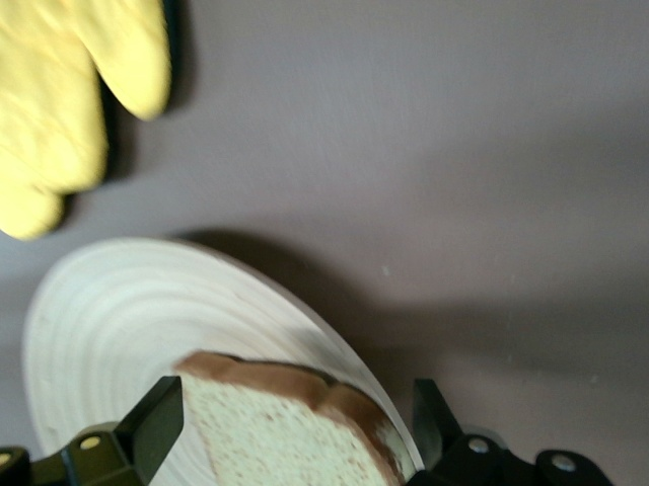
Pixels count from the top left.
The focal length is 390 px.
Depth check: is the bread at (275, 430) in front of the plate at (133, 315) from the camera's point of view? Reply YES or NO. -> YES
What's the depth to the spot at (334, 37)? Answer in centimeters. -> 17.9 cm
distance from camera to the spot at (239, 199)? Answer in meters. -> 0.222 m
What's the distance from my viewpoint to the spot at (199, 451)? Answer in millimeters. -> 278 mm
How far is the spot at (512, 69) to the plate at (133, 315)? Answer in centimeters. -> 24.7 cm
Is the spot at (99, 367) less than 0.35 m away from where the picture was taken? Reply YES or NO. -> YES
